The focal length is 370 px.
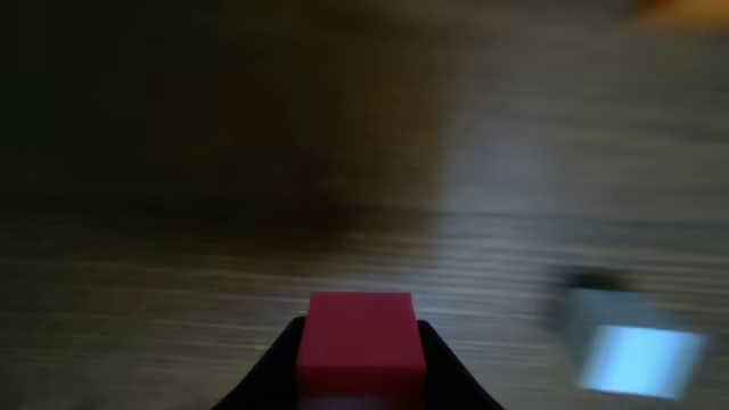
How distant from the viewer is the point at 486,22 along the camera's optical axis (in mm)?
116

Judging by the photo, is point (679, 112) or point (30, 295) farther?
point (30, 295)

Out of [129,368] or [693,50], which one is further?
[129,368]

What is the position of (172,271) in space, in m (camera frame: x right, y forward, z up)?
(-0.070, 0.140, -0.025)

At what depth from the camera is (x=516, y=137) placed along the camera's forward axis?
0.412 feet

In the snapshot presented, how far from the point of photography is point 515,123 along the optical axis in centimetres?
12.5

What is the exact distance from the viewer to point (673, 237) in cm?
13.5

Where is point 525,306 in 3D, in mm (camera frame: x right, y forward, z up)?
(66, 143, -39)

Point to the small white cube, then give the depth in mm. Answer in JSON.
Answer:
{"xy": [629, 346], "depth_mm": 119}

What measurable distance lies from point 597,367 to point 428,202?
81mm

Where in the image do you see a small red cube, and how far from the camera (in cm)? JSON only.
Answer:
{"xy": [361, 331], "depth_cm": 8.2}

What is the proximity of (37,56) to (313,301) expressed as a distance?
0.123 meters

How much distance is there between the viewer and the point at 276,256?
13.8 centimetres

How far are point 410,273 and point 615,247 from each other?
77mm

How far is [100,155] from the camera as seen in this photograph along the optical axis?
0.128 metres

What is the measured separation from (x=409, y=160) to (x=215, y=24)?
77mm

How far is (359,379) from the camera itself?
7.3cm

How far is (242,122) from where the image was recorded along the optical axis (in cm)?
12.5
